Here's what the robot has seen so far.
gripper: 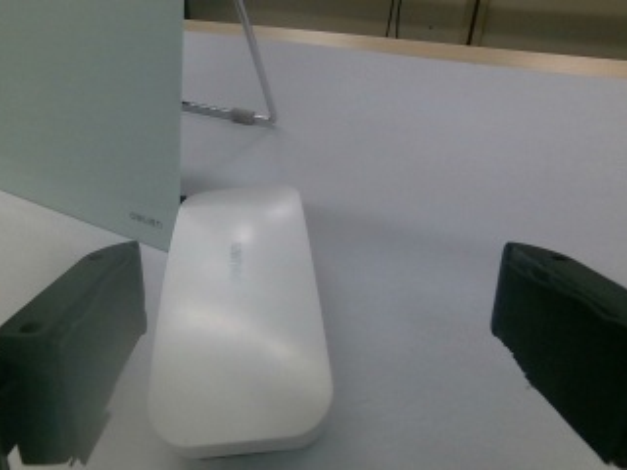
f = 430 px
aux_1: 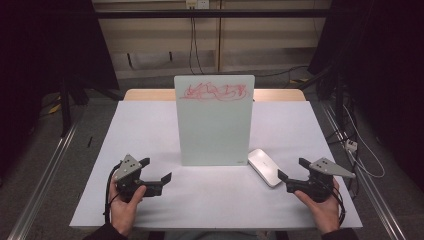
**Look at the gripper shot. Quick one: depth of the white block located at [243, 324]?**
15.4 centimeters

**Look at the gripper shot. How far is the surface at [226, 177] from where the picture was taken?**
27.1 centimeters

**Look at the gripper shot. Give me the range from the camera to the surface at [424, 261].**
21.1 centimeters

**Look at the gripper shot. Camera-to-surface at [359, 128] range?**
31.4 centimeters

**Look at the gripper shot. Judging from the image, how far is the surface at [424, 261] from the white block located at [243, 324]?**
9.9 centimeters

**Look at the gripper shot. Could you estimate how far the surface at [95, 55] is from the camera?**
19.7 centimeters

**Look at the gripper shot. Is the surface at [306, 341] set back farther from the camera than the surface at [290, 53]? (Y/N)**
N

